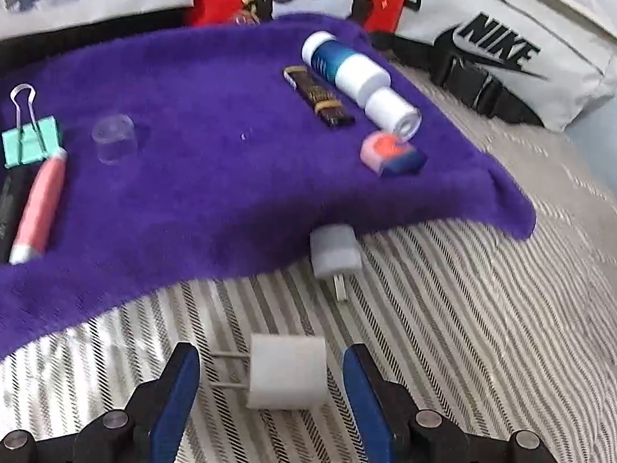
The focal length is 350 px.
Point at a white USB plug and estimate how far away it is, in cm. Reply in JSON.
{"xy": [334, 257], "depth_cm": 15.5}
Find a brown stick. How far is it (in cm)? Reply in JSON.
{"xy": [320, 96], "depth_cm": 23.5}
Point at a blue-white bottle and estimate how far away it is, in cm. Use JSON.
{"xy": [346, 65], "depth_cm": 23.1}
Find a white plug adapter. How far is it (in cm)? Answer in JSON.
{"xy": [286, 370], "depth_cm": 11.9}
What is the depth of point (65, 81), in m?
0.21
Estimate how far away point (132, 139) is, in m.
0.20
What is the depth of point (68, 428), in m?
0.12
